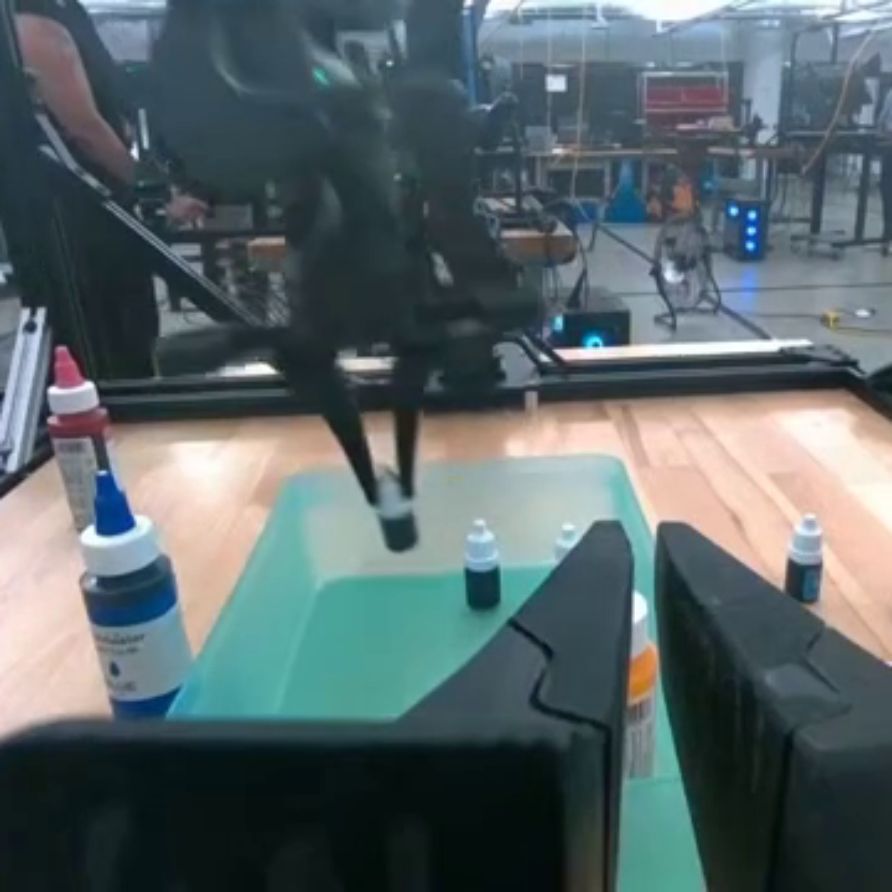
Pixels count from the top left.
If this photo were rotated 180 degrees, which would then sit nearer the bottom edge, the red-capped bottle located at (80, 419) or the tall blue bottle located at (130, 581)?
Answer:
The red-capped bottle
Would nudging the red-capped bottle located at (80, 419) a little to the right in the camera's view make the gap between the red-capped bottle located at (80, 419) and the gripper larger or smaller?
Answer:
Smaller
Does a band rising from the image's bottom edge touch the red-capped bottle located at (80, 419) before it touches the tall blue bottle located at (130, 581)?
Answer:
No
